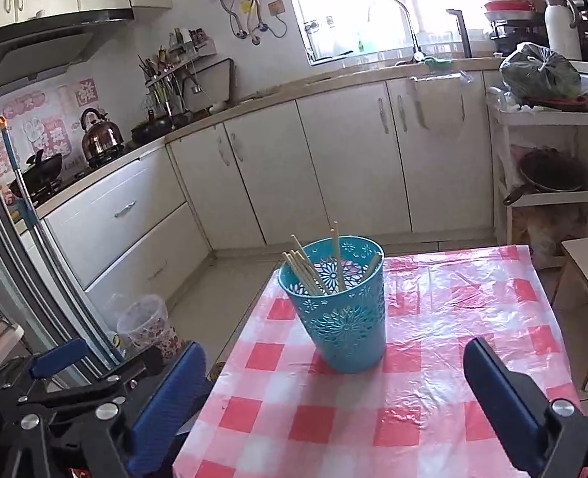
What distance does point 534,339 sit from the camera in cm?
33.5

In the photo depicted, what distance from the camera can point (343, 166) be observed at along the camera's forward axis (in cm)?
129.0

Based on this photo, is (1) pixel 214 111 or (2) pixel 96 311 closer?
(2) pixel 96 311

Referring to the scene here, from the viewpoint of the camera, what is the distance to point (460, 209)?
1192 mm

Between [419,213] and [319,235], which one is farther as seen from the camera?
[319,235]

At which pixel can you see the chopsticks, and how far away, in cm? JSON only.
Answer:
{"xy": [307, 270], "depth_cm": 42.9}

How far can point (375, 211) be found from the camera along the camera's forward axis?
1349 mm

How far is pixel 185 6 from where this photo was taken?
5.149 feet

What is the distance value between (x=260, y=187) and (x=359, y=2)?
1155 millimetres

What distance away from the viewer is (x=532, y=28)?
0.87m

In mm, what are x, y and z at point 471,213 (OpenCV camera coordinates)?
(739, -113, 1182)

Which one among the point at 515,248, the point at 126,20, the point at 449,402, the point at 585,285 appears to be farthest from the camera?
the point at 126,20

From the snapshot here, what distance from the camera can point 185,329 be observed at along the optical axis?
1.36 metres

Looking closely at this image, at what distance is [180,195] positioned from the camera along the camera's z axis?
163.0 centimetres

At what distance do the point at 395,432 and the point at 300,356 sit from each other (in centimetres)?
20.0

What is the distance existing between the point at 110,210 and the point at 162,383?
1369 mm

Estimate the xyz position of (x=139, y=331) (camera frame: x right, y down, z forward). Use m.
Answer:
(-0.557, 0.315, 1.004)

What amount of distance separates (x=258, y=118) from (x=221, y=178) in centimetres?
37.9
